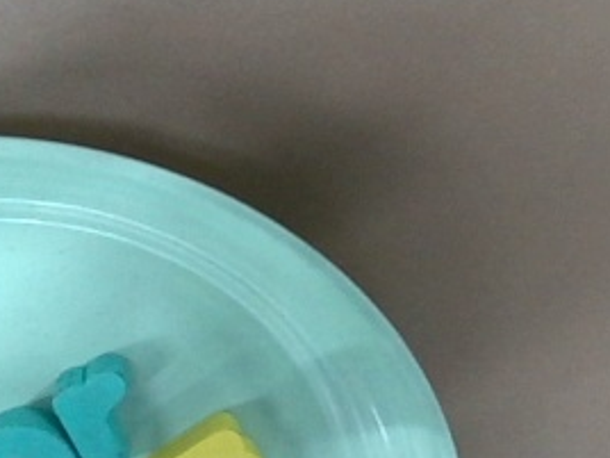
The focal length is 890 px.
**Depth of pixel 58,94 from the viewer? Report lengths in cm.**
17.3 centimeters.

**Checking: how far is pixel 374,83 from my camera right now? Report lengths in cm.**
18.4 centimeters.

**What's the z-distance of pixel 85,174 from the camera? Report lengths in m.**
0.153 meters.

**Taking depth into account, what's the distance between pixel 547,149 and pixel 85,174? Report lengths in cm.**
10.1 centimeters.

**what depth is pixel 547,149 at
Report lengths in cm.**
19.6 centimeters.

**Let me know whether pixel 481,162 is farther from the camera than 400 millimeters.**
No.

